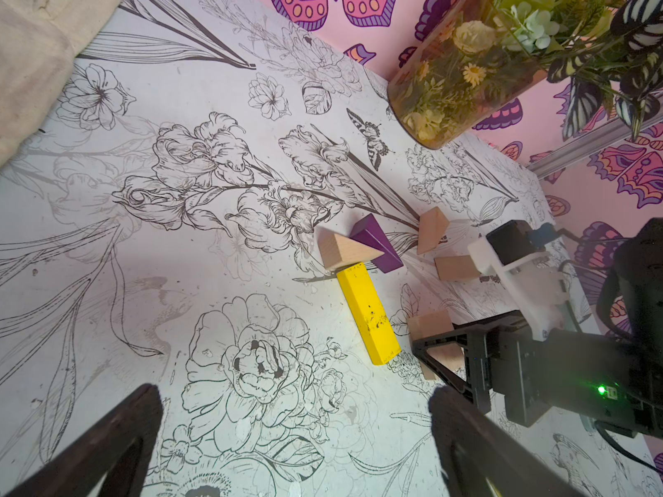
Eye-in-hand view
Prompt: How far is the point at (595, 160) located from the point at (281, 146) (cm)?
Response: The distance from the point at (595, 160) to the point at (281, 146) is 82.7 cm.

Prompt: Need the closer of the point at (262, 297) and the point at (148, 416) to the camera.
Response: Measured from the camera, the closer of the point at (262, 297) and the point at (148, 416) is the point at (148, 416).

Prompt: I want to know how far the point at (281, 146) is from the camera. (Unit: cm)
Response: The estimated depth of the point at (281, 146) from the camera is 30.8 cm.

Prompt: What's the depth of the point at (168, 103) in this frame (cm)?
Response: In this image, the depth of the point at (168, 103) is roughly 24.2 cm.

